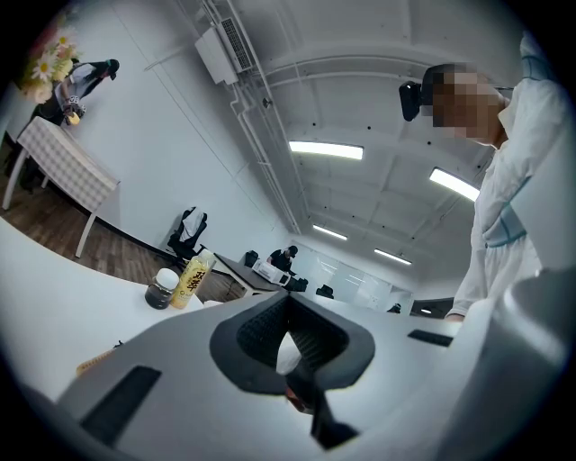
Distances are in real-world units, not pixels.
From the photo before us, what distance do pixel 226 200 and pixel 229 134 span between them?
134.6 centimetres

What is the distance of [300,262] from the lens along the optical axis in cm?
523.5

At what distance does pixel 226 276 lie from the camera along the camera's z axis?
3.260m

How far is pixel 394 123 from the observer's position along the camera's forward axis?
4.818 feet

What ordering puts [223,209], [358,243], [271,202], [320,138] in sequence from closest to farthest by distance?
[320,138] < [223,209] < [271,202] < [358,243]

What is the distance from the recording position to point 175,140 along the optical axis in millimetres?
1501

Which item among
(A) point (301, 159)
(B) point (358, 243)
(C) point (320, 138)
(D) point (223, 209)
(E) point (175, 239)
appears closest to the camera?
(E) point (175, 239)

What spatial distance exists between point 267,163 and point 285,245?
12.243 feet

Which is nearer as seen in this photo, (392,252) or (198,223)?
(198,223)

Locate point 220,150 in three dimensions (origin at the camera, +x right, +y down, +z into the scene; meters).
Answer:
(-1.270, -1.477, 2.231)

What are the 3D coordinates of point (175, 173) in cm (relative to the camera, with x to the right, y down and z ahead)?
(-179.7, -88.0, 171.5)

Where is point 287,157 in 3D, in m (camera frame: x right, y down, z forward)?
(-0.007, -1.807, 3.212)

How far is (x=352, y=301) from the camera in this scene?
4066 millimetres

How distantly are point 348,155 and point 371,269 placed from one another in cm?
422.8

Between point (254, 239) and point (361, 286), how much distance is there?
3.951 meters

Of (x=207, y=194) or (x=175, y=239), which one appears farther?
(x=207, y=194)

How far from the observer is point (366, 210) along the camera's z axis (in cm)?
370.4

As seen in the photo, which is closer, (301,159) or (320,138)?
(320,138)

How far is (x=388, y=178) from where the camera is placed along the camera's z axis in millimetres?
2460

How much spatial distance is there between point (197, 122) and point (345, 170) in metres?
3.142

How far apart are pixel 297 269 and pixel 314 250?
1003mm

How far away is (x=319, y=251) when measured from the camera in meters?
5.200

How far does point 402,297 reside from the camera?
11.665ft
